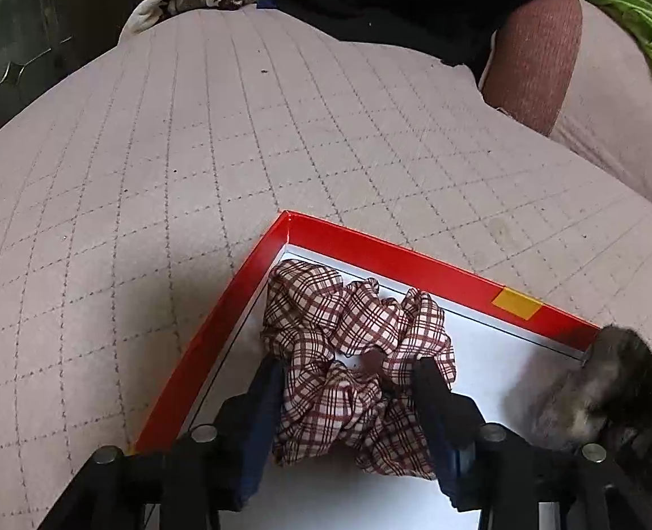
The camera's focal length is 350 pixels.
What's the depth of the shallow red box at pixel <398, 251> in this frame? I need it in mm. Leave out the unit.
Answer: 161
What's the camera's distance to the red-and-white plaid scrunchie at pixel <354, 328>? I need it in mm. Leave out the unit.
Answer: 123
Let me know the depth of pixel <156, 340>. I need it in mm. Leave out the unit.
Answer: 151
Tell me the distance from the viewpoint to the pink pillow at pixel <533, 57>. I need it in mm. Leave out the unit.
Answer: 328
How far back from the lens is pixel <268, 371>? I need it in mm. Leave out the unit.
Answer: 105
